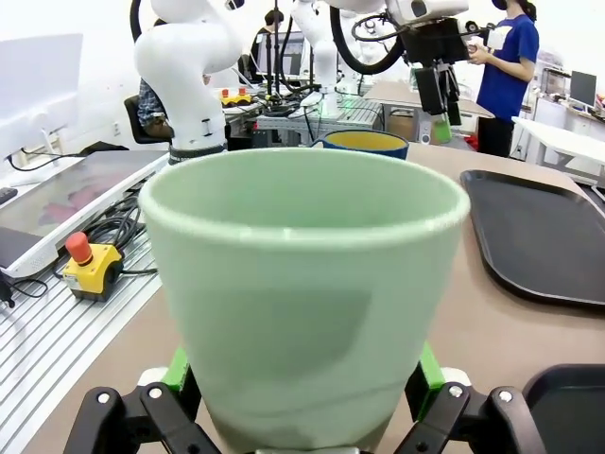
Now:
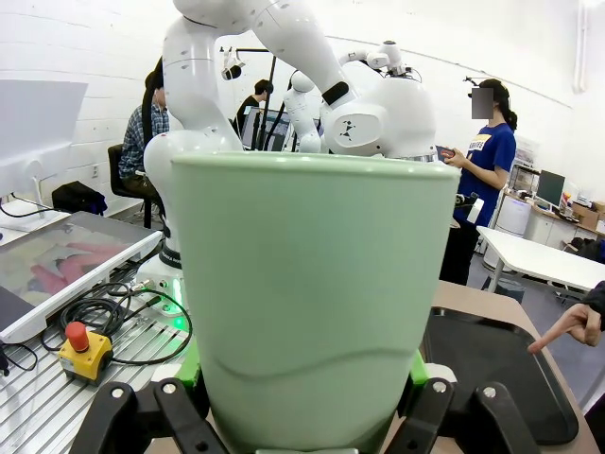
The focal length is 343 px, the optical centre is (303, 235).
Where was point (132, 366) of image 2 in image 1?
[144, 275]
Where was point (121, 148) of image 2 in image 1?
[138, 97]
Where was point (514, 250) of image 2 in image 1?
[556, 137]
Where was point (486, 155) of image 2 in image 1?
[509, 47]
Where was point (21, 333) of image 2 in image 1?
[29, 264]
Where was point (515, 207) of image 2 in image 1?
[550, 109]
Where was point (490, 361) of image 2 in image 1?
[545, 221]
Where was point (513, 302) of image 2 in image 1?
[561, 173]
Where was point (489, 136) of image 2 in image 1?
[509, 28]
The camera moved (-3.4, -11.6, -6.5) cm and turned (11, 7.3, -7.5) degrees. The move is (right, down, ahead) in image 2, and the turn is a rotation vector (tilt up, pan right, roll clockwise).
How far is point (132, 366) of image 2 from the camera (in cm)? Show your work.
Same point in image 1: (144, 275)
Lens distortion: too large to triangulate
Depth: about 54.9 cm
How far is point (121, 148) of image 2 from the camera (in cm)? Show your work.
Same point in image 1: (138, 97)
Lens distortion: too large to triangulate
Depth: about 225.5 cm
